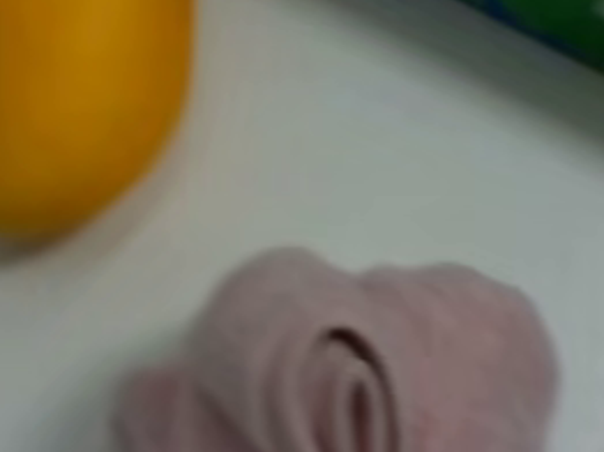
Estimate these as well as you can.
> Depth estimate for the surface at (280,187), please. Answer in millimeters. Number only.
363
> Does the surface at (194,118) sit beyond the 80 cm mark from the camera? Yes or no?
no
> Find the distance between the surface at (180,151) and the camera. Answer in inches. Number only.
14.4
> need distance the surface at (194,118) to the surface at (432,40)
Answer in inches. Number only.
2.6
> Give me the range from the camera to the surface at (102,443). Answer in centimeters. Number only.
33.9
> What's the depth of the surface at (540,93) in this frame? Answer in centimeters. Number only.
37.4
